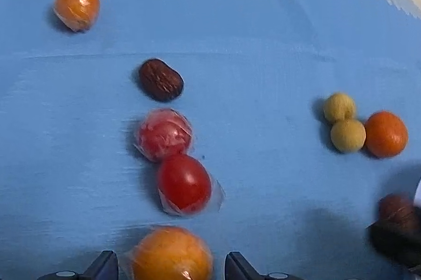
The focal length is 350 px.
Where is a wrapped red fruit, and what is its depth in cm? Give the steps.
Position in the image: (165, 135)
Edge pixels: (146, 158), (182, 115)
Apparent span = √((182 − 146)² + (158 − 115)²) = 56 px
Physical span ≈ 3.3 cm
Depth = focal length × physical span / apparent span = 350 × 3.3 / 56 = 20.6 cm
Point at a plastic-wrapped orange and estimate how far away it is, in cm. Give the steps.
Position in the image: (171, 269)
Edge pixels: (130, 267), (213, 267)
Apparent span = 213 − 130 = 83 px
Physical span ≈ 3.9 cm
Depth = focal length × physical span / apparent span = 350 × 3.9 / 83 = 16.4 cm
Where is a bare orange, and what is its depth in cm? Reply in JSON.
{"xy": [386, 132], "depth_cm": 23.2}
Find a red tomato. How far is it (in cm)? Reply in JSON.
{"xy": [184, 184], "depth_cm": 18.2}
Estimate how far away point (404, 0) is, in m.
0.389
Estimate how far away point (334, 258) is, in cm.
20.0
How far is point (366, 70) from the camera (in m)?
0.292
